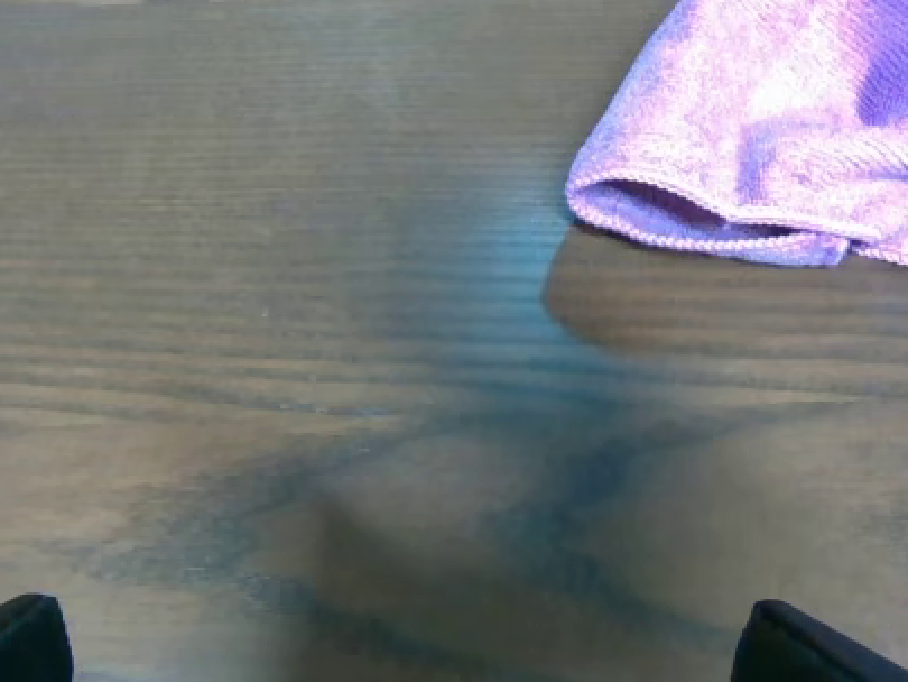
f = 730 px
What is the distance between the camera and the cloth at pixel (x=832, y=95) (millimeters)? 231 mm
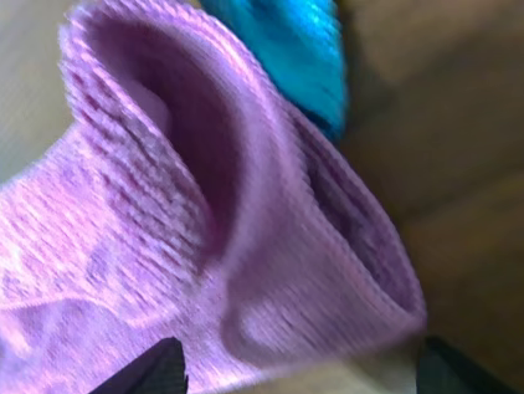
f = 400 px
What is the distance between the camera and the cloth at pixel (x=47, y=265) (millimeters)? 164 mm
